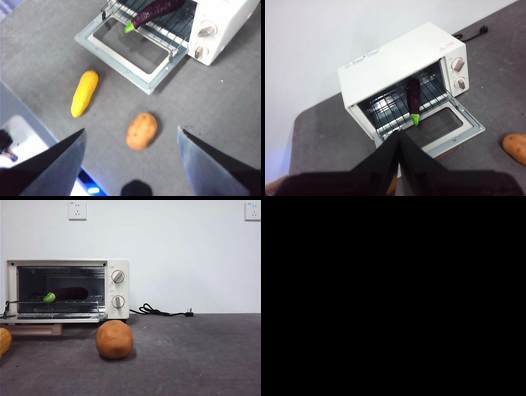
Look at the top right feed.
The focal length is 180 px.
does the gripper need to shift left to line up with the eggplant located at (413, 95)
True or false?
False
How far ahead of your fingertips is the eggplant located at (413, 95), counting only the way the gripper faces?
415 mm
